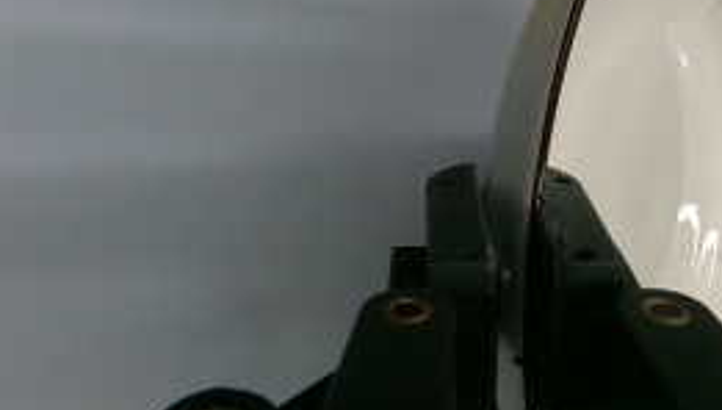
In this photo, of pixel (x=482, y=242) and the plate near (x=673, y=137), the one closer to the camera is pixel (x=482, y=242).
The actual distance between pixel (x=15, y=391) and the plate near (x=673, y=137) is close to 0.172 meters.
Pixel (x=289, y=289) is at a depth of 0.167 meters.
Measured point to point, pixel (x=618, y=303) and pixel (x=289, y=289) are 0.111 meters apart.
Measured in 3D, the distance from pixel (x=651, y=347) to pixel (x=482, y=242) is 0.027 meters.
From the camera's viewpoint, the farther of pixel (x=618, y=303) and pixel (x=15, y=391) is pixel (x=15, y=391).
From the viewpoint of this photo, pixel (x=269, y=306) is 0.164 meters away.
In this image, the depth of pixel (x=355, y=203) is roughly 0.182 meters.
